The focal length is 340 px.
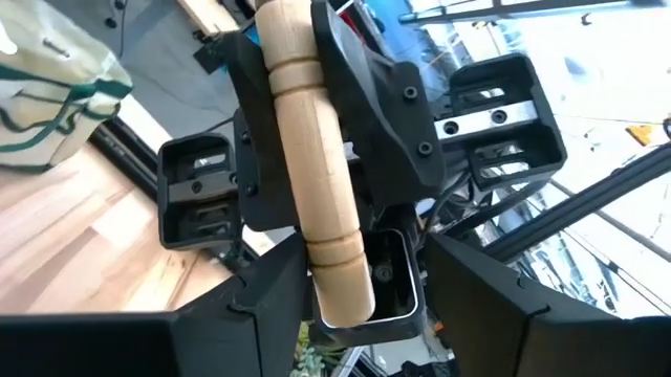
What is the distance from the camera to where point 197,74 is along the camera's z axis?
3.241 metres

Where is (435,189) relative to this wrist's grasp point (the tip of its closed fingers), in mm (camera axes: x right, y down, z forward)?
(28, -20, 23)

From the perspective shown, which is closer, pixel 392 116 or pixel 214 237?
pixel 392 116

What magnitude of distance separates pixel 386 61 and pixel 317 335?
0.417 feet

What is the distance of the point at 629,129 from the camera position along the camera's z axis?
10.296 ft

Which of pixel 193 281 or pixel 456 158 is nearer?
pixel 456 158

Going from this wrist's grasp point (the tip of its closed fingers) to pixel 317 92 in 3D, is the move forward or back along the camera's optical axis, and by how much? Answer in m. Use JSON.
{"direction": "back", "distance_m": 0.018}

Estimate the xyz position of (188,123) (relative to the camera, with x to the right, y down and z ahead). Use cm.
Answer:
(-114.5, -52.5, 257.9)

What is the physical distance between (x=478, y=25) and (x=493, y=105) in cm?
474.7

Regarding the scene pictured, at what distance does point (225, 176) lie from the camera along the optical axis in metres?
0.166

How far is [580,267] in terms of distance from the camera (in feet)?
13.451

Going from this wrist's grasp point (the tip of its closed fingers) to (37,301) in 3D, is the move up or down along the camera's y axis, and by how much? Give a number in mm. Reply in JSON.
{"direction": "down", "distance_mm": 86}

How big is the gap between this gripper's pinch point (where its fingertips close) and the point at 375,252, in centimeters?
4.9

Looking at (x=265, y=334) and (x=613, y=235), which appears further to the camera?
(x=613, y=235)

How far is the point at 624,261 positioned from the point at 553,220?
416.8 cm

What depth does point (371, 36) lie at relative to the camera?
4449 mm

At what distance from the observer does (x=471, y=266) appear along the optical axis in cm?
7.8

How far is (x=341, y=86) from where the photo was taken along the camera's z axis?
94 millimetres

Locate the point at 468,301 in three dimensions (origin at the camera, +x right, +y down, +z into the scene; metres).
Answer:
(0.030, 0.025, 0.078)

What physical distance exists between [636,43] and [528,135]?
13.240 ft

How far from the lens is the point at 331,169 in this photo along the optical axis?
9.4cm

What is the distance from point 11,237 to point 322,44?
0.416 m

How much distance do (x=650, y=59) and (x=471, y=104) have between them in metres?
3.990

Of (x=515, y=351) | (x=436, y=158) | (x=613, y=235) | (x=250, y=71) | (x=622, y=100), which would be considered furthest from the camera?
(x=613, y=235)

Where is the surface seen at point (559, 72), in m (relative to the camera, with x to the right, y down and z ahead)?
(2.498, -1.346, 3.796)

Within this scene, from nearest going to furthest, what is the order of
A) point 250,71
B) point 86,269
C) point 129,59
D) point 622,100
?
point 250,71, point 86,269, point 129,59, point 622,100

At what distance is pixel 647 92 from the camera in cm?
302.7
